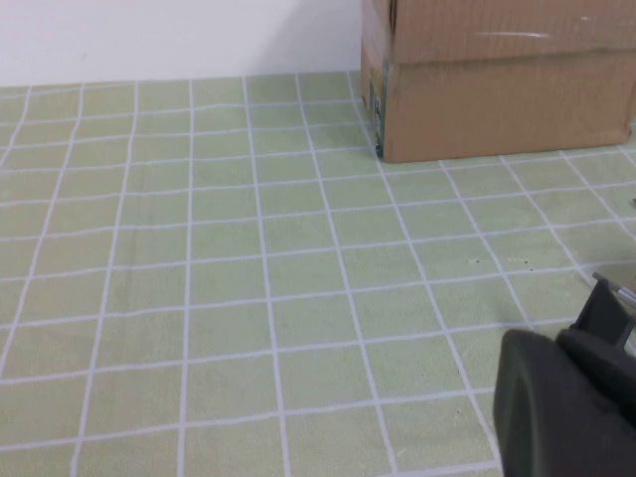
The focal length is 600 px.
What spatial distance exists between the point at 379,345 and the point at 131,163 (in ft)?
0.855

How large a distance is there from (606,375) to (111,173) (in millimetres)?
436

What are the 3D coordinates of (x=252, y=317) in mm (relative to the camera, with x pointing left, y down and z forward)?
(36, 39, 355)

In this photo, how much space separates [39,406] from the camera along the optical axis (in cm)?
31.1

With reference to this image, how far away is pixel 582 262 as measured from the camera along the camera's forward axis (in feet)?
1.261

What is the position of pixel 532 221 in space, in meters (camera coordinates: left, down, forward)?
(-0.150, -0.021, 0.417)

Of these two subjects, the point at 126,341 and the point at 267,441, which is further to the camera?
the point at 126,341

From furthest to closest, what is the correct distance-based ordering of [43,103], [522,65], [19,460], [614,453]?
[43,103] → [522,65] → [19,460] → [614,453]

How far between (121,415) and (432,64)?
0.976 ft

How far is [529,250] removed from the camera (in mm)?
393

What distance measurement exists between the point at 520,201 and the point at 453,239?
0.226 ft

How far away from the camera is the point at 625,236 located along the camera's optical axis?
1.322 ft

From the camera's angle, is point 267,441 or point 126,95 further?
point 126,95

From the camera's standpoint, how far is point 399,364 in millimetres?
327

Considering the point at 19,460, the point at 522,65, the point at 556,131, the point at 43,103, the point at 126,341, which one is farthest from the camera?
the point at 43,103

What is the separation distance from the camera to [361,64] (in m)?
0.536

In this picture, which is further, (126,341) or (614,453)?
(126,341)

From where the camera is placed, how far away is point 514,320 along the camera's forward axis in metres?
0.349

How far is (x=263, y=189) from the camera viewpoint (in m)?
0.451

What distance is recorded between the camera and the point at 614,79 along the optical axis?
43.8cm

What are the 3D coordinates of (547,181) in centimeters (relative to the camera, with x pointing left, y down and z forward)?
(-17.3, -5.3, 45.2)

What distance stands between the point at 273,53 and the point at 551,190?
0.281 m

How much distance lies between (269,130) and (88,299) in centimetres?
22.0
